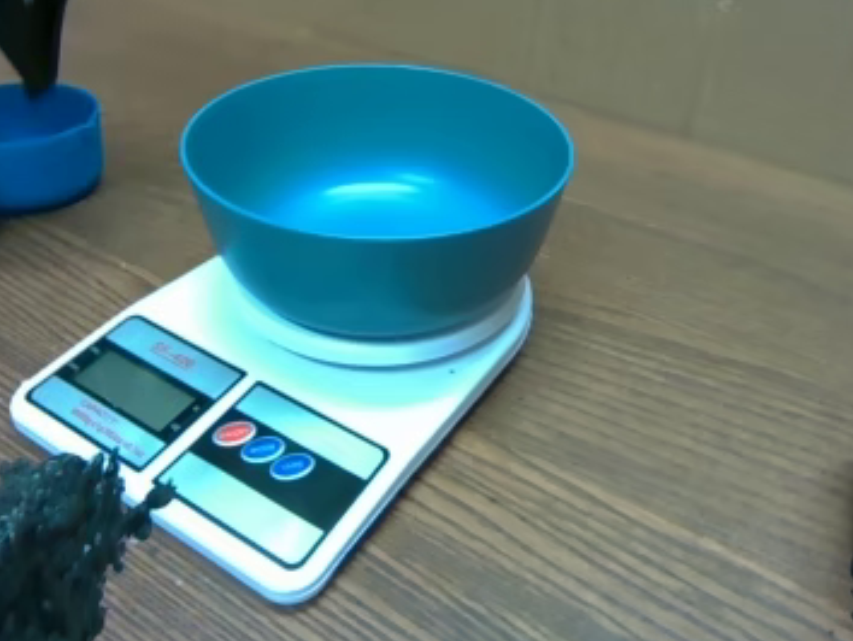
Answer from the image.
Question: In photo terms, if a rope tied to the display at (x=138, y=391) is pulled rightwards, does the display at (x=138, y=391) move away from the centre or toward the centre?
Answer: toward the centre

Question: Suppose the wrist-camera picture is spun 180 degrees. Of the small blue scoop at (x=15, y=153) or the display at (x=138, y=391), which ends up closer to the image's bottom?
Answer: the small blue scoop

